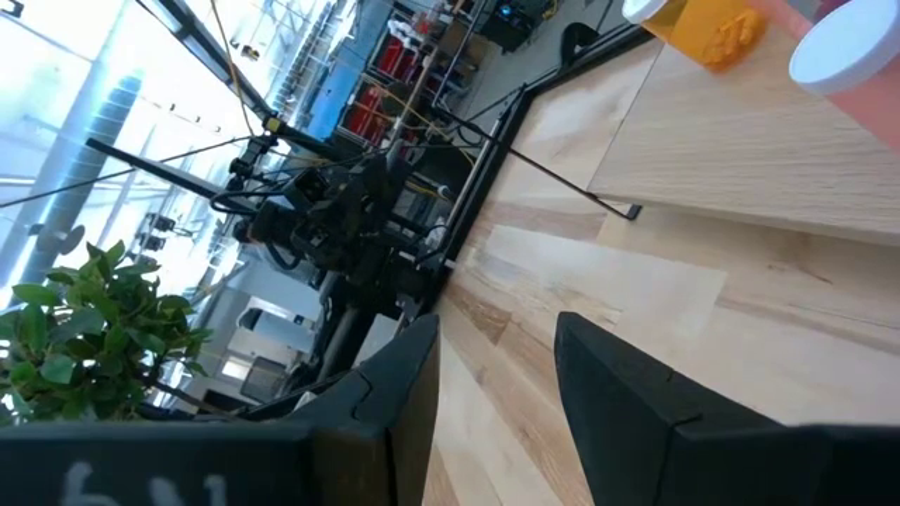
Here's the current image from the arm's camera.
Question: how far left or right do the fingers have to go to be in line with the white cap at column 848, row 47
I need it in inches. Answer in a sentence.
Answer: It comes to 3.7 in right.

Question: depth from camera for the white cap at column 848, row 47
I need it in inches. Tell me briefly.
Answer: 4.8 in from the camera.

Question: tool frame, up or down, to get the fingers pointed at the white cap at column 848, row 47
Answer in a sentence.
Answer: Shift up.

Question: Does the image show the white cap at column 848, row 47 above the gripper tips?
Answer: Yes.

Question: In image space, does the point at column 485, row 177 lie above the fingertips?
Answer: Yes.

